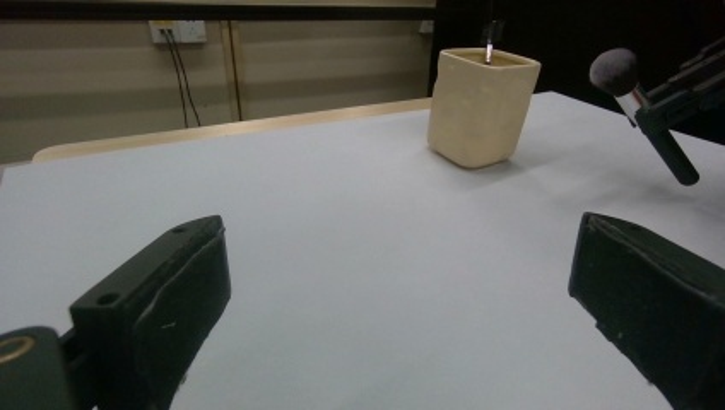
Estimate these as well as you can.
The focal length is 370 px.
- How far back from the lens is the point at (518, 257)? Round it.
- Approximately 28cm.
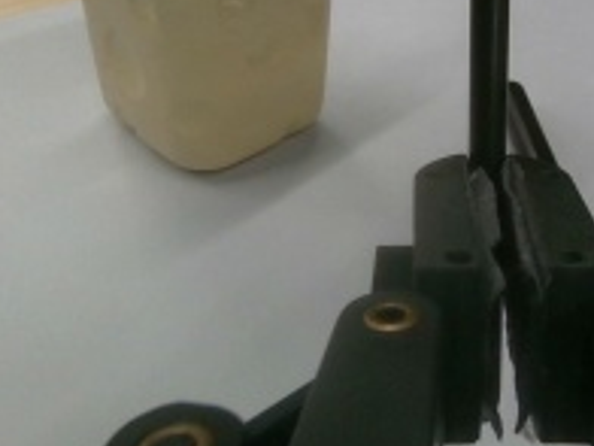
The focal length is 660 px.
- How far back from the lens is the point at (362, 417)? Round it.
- Approximately 6cm.
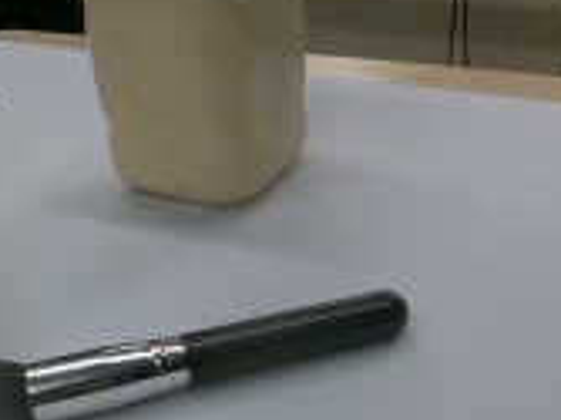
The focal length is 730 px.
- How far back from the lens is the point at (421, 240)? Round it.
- Approximately 31cm.
